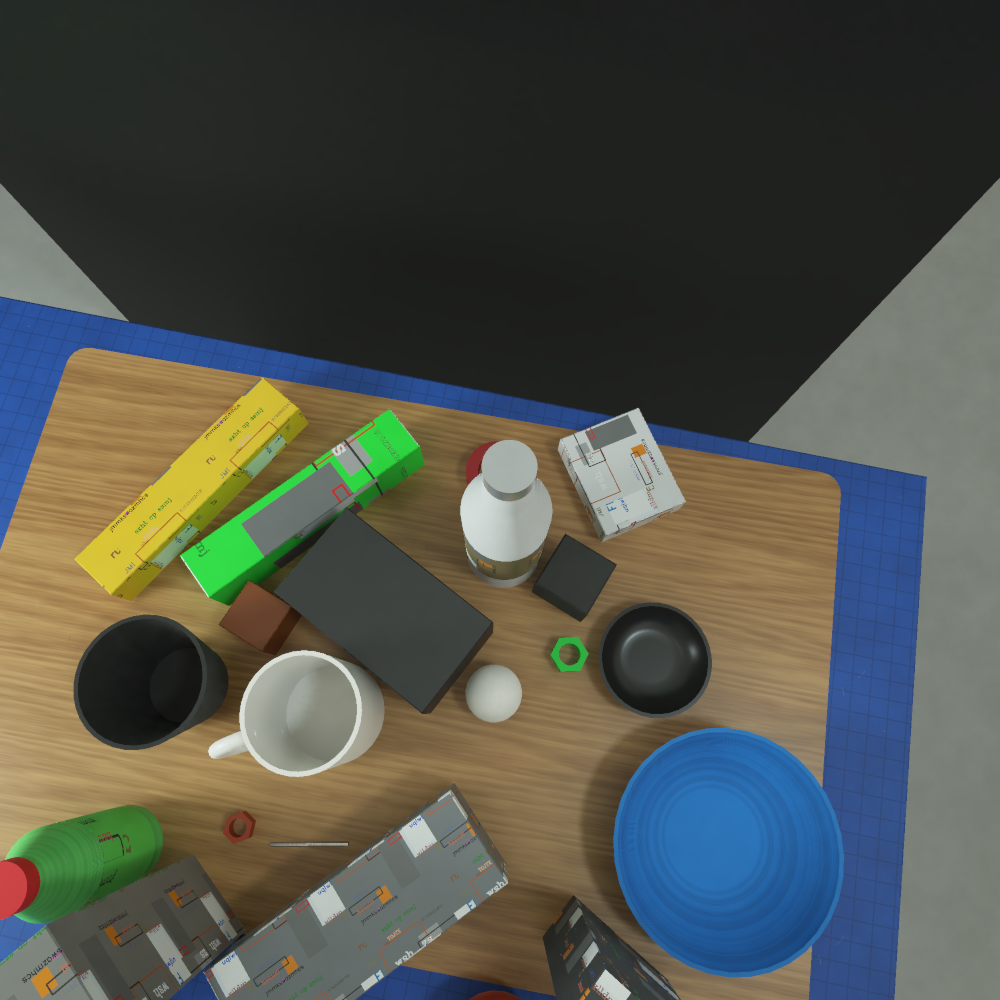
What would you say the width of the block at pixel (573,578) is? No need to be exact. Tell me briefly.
About 5cm.
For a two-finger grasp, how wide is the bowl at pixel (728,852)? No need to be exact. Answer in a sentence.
I'd estimate 16cm.
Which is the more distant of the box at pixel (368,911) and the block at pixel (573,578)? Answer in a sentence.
It's the block.
